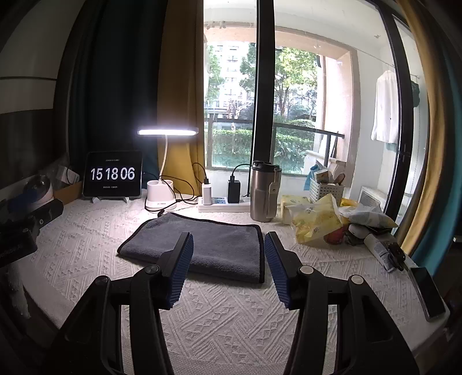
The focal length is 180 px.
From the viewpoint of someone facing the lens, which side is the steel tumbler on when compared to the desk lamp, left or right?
Left.
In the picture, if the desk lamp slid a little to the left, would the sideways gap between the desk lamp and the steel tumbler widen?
Yes.
